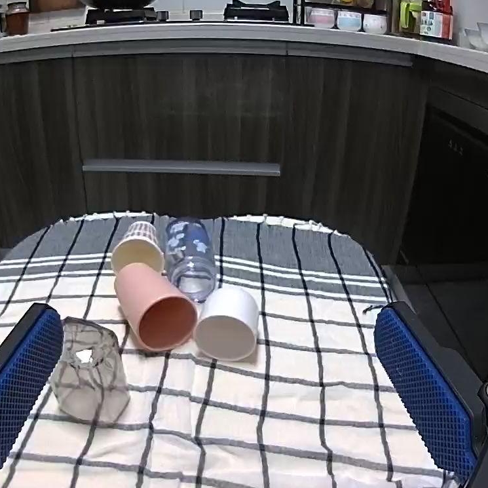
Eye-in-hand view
the white cup at x=228, y=321 grip opening: 6.0 cm
the cloth compared to the pink cup at x=163, y=318, nearer: The cloth
line length the pink cup at x=163, y=318 to the white cup at x=228, y=321: 8.7 cm
